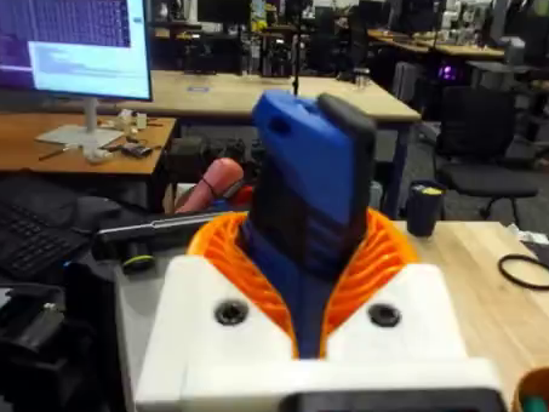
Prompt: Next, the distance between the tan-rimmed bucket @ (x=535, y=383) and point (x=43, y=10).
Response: About 164.6 cm.

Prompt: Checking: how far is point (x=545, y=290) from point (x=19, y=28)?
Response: About 168.3 cm.

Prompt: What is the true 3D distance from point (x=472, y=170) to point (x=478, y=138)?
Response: About 22.0 cm.

